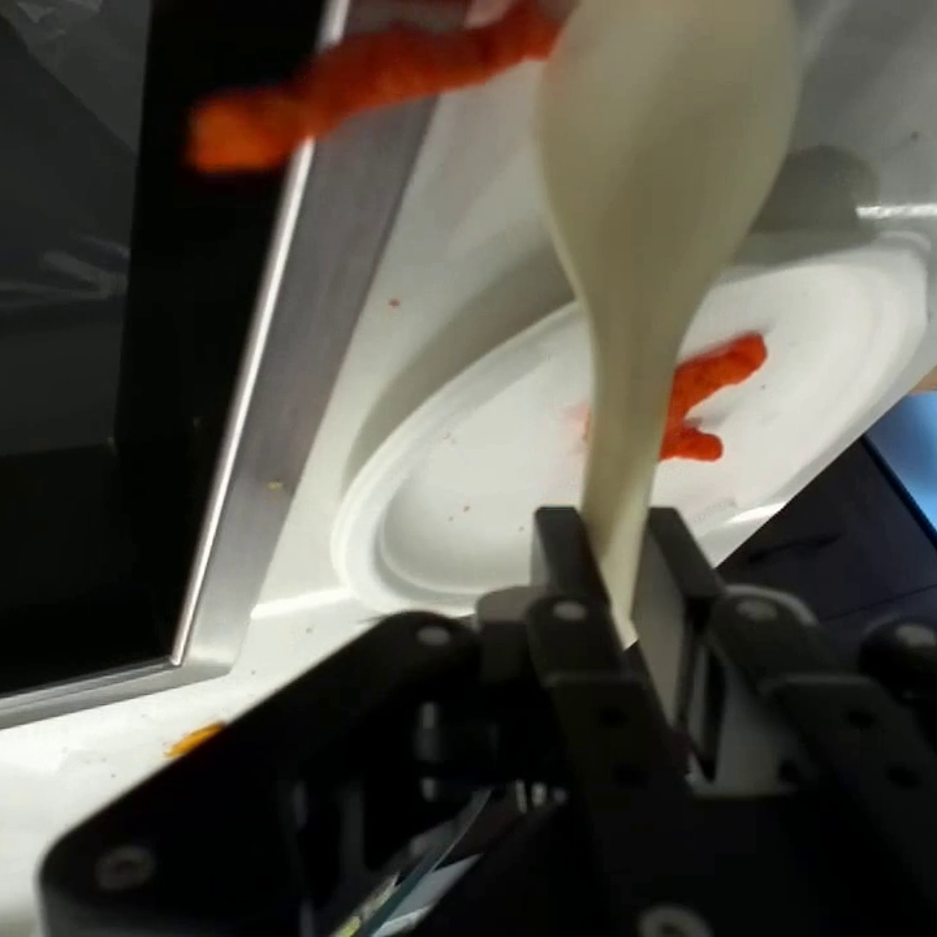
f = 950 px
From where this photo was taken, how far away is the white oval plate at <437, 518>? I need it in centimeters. 23.8 centimetres
